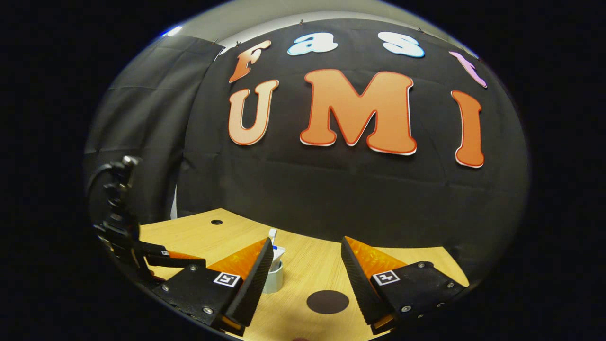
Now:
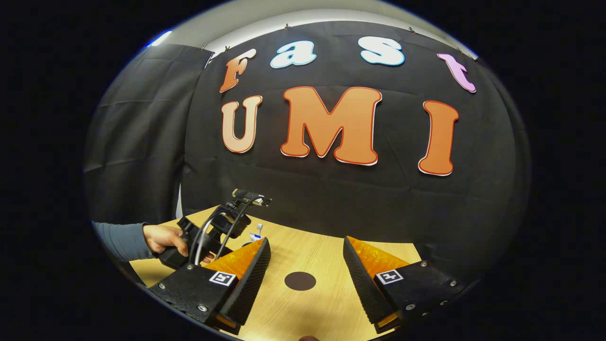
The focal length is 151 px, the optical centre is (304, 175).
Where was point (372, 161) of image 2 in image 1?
[411, 150]
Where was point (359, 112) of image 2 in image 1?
[392, 96]
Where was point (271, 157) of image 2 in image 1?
[286, 149]
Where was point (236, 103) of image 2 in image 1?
[248, 90]
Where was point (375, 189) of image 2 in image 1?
[413, 184]
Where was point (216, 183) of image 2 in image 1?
[217, 183]
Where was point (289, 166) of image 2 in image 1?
[308, 158]
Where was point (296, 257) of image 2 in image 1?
[319, 271]
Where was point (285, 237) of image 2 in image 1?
[300, 247]
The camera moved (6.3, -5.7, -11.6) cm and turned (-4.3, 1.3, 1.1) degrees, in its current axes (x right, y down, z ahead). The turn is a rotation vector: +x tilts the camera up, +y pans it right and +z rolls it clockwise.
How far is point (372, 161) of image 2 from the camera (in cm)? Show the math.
Match in image 1: (411, 150)
Lens distortion: too large to triangulate
Depth ≈ 45.4 cm
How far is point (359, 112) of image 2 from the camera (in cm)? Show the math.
Match in image 1: (392, 96)
Lens distortion: too large to triangulate
Depth ≈ 42.8 cm
